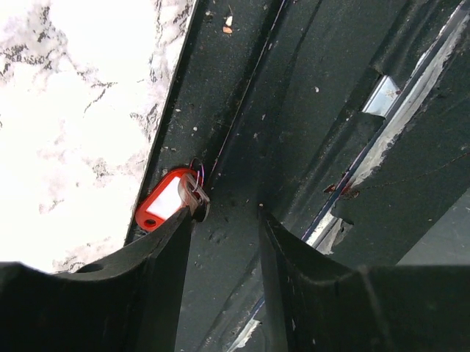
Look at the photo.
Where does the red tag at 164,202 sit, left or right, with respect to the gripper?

left

